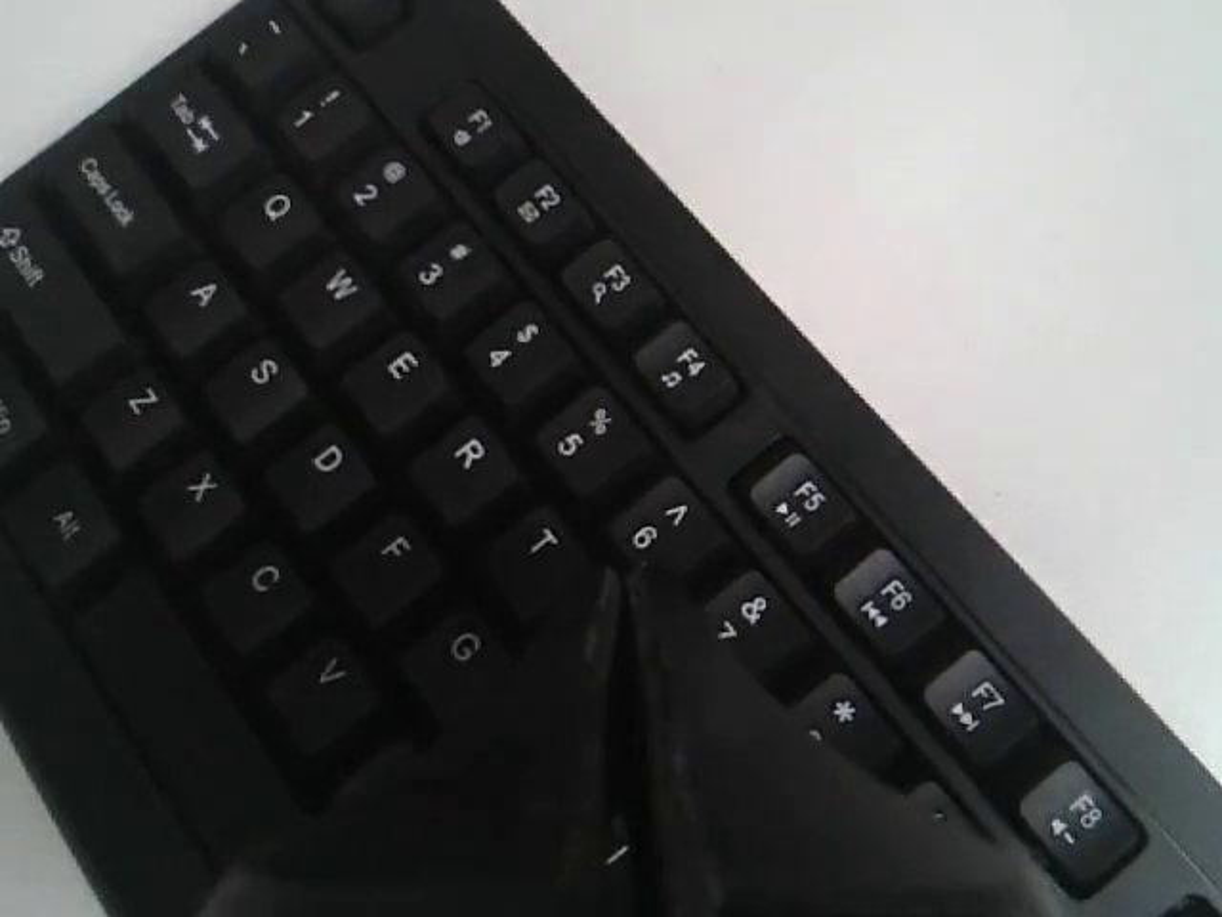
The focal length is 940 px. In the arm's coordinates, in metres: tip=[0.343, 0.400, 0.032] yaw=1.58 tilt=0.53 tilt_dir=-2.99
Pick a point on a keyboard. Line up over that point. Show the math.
Keyboard: at (375, 354)
Going straight down, the gripper lands at: (629, 667)
Error right in the picture ≈ -0.044 m
Error up in the picture ≈ 0.049 m
Picture right, in the arm's axes = (cos(yaw), sin(yaw)) = (cos(1.58), sin(1.58)) = (-0.009, 1.000)
Picture up, in the arm's axes = (-sin(yaw), cos(yaw)) = (-1.000, -0.009)
Move = error right × picture right + error up × picture up = -0.044 × (-0.009, 1.000) + 0.049 × (-1.000, -0.009) = (-0.049, -0.044) m
Target = tip + move = (0.343, 0.400) + (-0.049, -0.044) = (0.294, 0.356) m
Length of the move = √((-0.049)² + (-0.044)²) = 0.066 m
Already lined up (within 0.02 m)? 0.066 ≥ 0.02, so no
